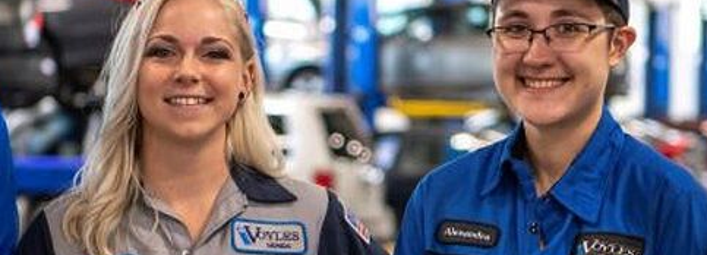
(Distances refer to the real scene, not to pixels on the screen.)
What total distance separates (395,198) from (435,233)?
39.4 feet

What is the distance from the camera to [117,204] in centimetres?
287

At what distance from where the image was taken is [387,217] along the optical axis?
14743 millimetres

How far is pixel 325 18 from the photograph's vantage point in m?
25.9

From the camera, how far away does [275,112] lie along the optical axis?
13141 mm

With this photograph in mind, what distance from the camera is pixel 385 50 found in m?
21.2

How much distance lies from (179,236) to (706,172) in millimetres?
15683

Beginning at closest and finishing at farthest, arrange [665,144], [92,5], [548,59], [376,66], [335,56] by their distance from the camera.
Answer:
[548,59], [92,5], [665,144], [376,66], [335,56]

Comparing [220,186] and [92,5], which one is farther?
[92,5]

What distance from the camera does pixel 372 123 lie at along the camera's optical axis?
21008 millimetres

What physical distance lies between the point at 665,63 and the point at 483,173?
35.0 m

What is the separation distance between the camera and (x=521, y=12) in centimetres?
270

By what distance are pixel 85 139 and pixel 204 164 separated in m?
8.10

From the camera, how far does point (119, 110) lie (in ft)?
9.55

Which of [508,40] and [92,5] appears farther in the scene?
[92,5]

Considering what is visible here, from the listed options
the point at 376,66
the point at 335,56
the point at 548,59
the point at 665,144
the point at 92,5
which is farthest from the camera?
the point at 335,56

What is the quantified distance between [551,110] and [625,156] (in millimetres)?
154

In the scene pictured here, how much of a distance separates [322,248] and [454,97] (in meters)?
17.5

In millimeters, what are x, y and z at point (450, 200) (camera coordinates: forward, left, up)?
(2790, -141, -106)

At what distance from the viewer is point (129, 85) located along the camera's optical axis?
2886mm

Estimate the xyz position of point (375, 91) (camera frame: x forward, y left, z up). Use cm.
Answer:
(2130, -25, 40)

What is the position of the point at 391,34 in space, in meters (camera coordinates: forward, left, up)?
(21.09, -0.42, 1.03)

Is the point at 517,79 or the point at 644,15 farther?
the point at 644,15
